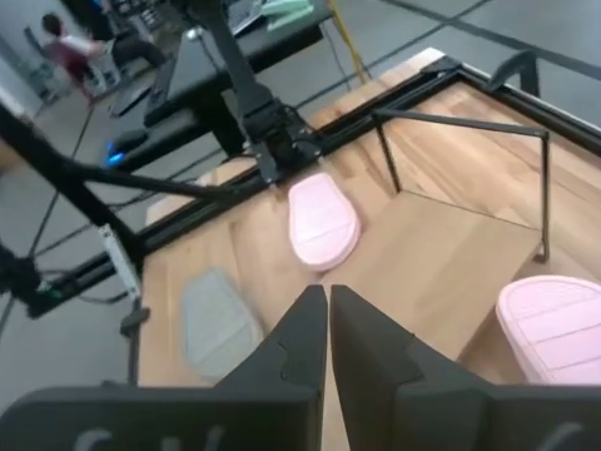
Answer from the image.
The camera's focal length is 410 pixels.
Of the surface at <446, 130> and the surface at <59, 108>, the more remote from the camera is the surface at <59, 108>.
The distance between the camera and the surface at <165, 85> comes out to 1.23 metres.
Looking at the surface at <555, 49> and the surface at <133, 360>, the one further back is the surface at <555, 49>.
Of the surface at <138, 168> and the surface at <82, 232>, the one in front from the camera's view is the surface at <138, 168>.
